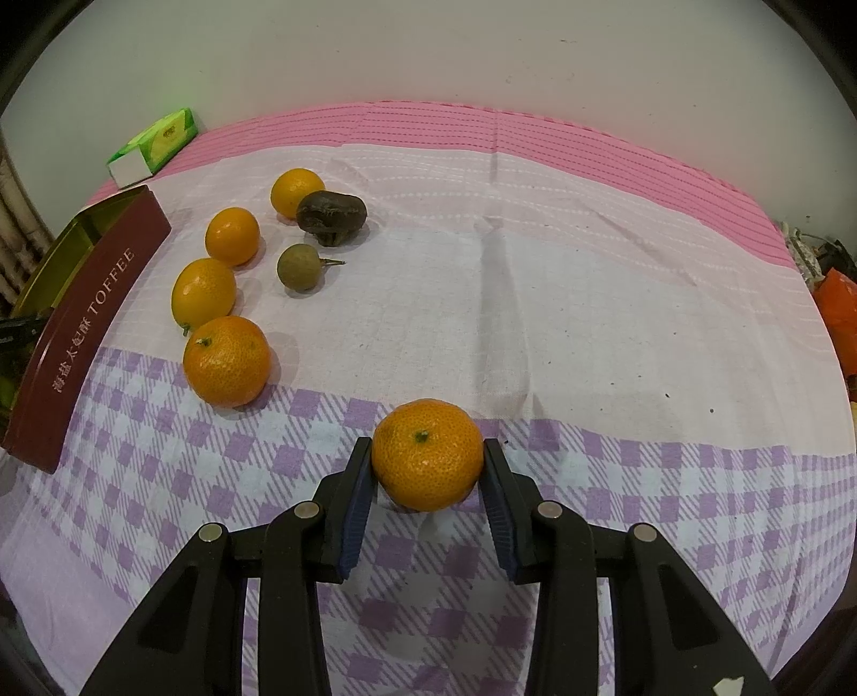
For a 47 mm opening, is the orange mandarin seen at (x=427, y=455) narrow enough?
Yes
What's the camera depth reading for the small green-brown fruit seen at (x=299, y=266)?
The range from the camera to the small green-brown fruit seen at (x=299, y=266) is 152 mm.
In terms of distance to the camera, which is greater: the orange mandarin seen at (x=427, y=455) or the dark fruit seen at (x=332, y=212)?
Out of the orange mandarin seen at (x=427, y=455) and the dark fruit seen at (x=332, y=212), the one further from the camera is the dark fruit.
